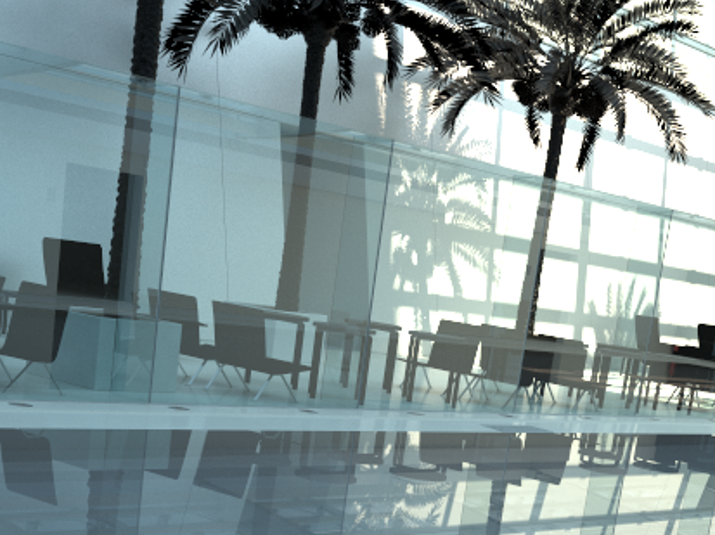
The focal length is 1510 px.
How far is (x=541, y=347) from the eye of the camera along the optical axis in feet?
59.6

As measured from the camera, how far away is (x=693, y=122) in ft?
113

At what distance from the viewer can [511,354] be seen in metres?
17.7

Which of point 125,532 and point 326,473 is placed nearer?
point 125,532

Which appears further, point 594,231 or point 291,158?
point 594,231

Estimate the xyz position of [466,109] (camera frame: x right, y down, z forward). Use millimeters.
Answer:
(1907, -2615, 27844)

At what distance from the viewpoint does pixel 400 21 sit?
21025 mm

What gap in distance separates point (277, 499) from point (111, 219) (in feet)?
13.5

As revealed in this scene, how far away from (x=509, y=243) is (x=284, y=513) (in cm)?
860

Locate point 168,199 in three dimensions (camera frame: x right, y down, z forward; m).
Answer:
(-1.60, -0.53, 13.60)

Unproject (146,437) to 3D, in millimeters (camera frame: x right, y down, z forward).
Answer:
(-1631, 1278, 11804)

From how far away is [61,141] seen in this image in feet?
41.7

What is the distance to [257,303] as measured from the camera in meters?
14.5

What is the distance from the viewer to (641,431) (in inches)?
725

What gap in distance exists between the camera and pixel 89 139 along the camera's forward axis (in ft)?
42.3

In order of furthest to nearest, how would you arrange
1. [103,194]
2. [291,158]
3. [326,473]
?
[291,158]
[103,194]
[326,473]

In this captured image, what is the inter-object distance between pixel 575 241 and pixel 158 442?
812cm

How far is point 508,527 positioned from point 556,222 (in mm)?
8520

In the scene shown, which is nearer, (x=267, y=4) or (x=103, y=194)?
(x=103, y=194)

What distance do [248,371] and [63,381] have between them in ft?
7.08

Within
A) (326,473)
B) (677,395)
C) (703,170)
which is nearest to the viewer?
(326,473)

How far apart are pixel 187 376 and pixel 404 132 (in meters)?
13.1

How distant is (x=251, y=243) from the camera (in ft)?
47.2
